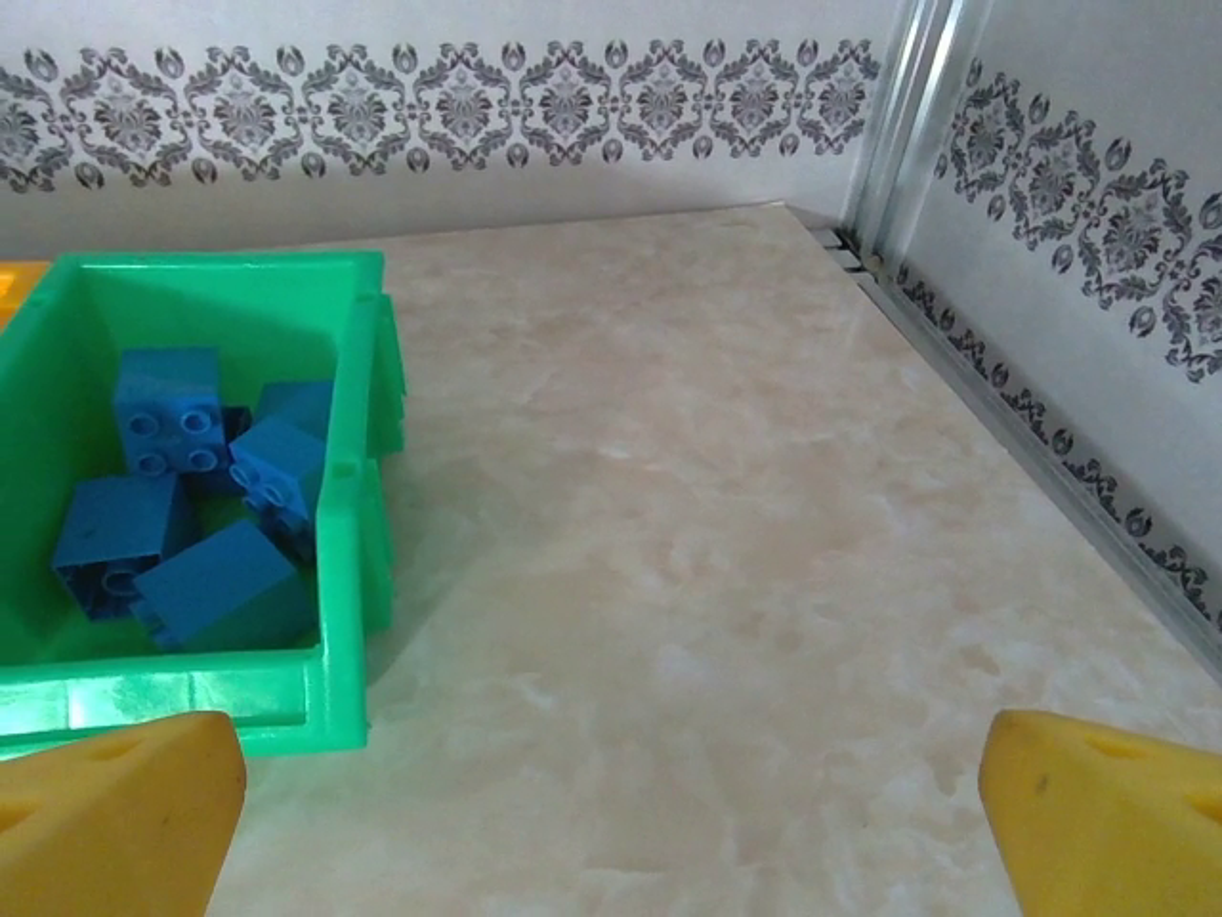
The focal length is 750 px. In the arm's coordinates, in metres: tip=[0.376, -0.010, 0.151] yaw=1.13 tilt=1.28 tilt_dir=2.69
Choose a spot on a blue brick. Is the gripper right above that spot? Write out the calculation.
Blue brick: pixel (125, 524)
Spot straight below the gripper: below the picture
Gap right in the picture ≈ -0.157 m
Gap up in the picture ≈ 0.124 m
Picture right, in the arm's axes = (cos(yaw), sin(yaw)) = (cos(1.13), sin(1.13)) = (0.427, 0.904)
Picture up, in the arm's axes = (-sin(yaw), cos(yaw)) = (-0.904, 0.427)
Move = gap right * picture right + gap up * picture up = -0.157 * (0.427, 0.904) + 0.124 * (-0.904, 0.427) = (-0.179, -0.089) m
New position = tip + move = (0.376, -0.010) + (-0.179, -0.089) = (0.197, -0.099) m
Length of the move = sqrt((-0.179)^2 + (-0.089)^2) = 0.200 m
Lined up (within 0.02 m)? 0.200 >= 0.02, so no
